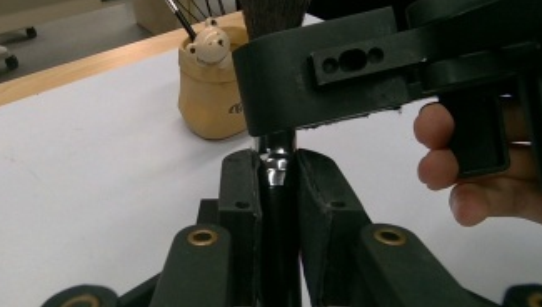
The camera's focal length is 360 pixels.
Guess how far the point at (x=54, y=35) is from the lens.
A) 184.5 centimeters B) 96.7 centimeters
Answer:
A) 184.5 centimeters
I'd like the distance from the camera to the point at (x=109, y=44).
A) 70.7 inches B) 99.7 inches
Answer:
A) 70.7 inches
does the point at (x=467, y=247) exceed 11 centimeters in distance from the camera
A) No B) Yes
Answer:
B) Yes
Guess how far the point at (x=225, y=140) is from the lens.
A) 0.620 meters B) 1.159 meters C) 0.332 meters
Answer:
C) 0.332 meters
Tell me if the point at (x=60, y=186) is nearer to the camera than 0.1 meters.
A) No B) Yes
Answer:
A) No
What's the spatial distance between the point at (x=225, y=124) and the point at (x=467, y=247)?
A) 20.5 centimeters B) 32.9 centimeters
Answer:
A) 20.5 centimeters
